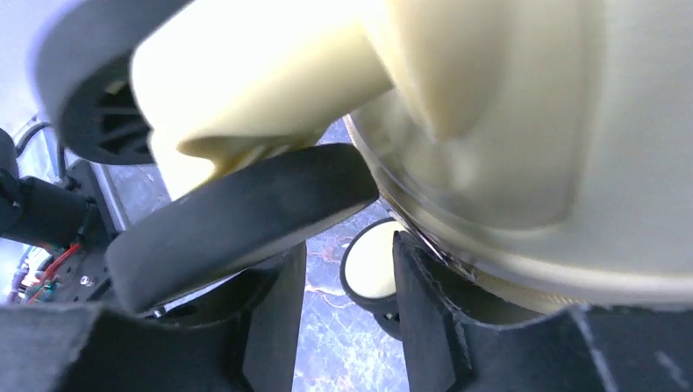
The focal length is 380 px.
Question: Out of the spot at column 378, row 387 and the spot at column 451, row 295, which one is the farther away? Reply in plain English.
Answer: Looks like the spot at column 378, row 387.

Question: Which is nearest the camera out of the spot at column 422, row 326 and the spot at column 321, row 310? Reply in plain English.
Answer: The spot at column 422, row 326 is nearer the lens.

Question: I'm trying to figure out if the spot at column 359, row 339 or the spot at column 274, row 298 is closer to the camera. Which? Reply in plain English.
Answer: The closer one is the spot at column 274, row 298.

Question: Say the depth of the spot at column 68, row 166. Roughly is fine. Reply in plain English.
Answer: 473 millimetres, roughly.

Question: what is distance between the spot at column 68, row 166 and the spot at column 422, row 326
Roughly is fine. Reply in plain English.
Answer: It comes to 535 millimetres.

